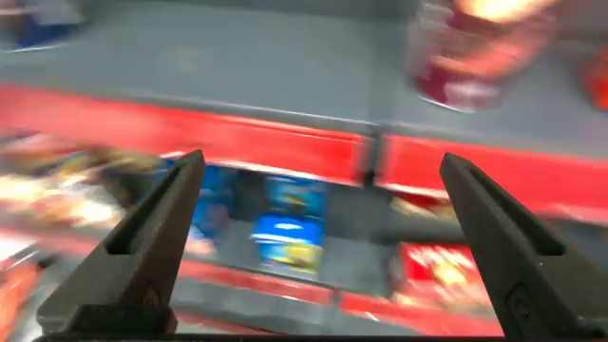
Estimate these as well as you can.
### Of pixel (596, 119) and pixel (169, 39), is the latter farther from the camera?
(A) Yes
(B) No
A

### How far is pixel (573, 68) from where the picture was taken?
(A) 244 millimetres
(B) 167 millimetres
(C) 114 millimetres
(D) 77 millimetres
A

### Estimate, in the real 3D scene, the distance from pixel (501, 21) to pixel (596, 119).
(A) 115 millimetres
(B) 622 millimetres
(C) 202 millimetres
(D) 354 millimetres
A

### How much distance separates the camera from pixel (340, 101)?
(A) 50 millimetres
(B) 234 millimetres
(C) 108 millimetres
(D) 23 millimetres
B

### Need depth of pixel (485, 98) from the camera.
(A) 216 millimetres
(B) 152 millimetres
A

### From the camera, how far is pixel (501, 21)?
(A) 110 millimetres
(B) 171 millimetres
(C) 415 millimetres
(D) 266 millimetres
B

### For this image, determine the depth of pixel (121, 37).
(A) 117 millimetres
(B) 183 millimetres
(C) 287 millimetres
(D) 449 millimetres
C

### Distance of pixel (340, 101) relative to pixel (121, 37)?
(A) 470 millimetres
(B) 217 millimetres
B

